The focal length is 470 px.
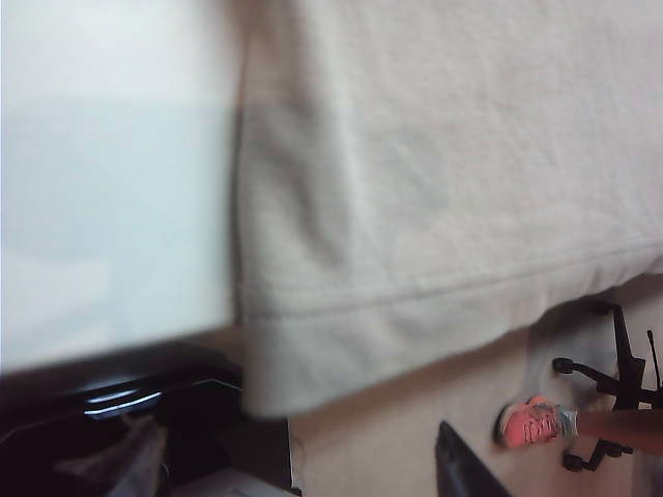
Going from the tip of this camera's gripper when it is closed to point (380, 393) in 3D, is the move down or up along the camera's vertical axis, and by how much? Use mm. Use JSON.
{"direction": "down", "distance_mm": 301}

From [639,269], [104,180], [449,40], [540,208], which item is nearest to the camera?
[104,180]

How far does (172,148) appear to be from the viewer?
0.279ft

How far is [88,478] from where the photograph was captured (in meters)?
0.08

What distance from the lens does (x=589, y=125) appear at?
0.597 ft

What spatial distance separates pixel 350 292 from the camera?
0.10 m

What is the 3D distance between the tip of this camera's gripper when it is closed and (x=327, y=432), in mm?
971

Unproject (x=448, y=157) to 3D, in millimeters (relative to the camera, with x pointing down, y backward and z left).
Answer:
(-25, -129, -30)

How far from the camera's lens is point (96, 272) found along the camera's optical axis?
0.08 metres

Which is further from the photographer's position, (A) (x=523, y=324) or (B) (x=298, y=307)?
(A) (x=523, y=324)

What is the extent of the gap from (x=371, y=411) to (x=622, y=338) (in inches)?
44.99

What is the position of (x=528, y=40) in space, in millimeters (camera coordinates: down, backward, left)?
(-65, -147, -59)

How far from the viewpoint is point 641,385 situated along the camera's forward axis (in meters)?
1.73

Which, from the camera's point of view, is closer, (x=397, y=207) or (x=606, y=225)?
(x=397, y=207)

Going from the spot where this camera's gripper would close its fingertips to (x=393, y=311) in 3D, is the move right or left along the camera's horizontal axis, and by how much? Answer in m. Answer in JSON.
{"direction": "right", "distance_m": 0.022}

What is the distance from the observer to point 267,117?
0.308 feet

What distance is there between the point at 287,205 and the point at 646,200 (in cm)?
21.0

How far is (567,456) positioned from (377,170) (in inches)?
74.85

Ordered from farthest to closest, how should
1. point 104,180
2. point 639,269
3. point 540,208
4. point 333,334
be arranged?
point 639,269, point 540,208, point 333,334, point 104,180

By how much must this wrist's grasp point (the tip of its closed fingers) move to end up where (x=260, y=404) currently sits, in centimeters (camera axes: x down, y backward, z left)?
(-0.8, 0.4, 0.6)

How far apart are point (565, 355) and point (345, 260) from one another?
1.79m

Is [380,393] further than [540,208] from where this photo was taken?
Yes

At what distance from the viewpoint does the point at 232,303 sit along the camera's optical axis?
0.304ft

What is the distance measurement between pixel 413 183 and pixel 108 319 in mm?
76

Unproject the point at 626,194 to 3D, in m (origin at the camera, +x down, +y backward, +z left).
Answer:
(-0.025, -0.211, -0.128)

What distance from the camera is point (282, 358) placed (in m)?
0.09
